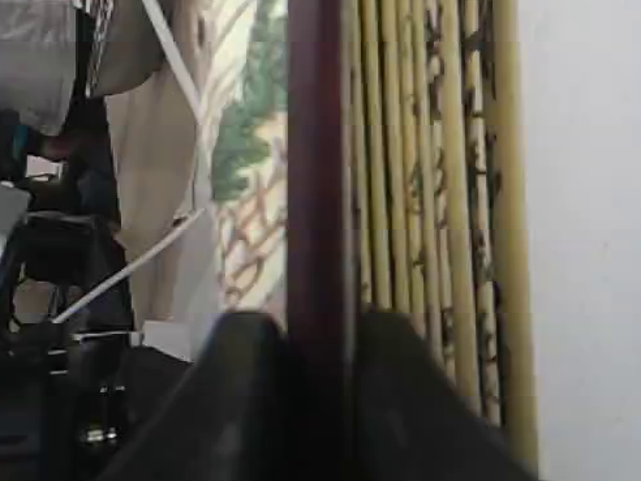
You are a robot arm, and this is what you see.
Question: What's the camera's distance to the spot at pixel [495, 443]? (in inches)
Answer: Its depth is about 3.5 in.

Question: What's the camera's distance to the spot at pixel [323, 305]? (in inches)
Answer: Its depth is about 4.3 in.

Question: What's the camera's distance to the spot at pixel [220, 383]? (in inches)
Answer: Its depth is about 3.9 in.

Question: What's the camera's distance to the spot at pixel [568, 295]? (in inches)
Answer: Its depth is about 12.8 in.

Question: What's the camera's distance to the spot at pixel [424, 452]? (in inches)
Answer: Its depth is about 3.5 in.

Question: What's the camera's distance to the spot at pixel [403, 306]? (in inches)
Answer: Its depth is about 5.8 in.

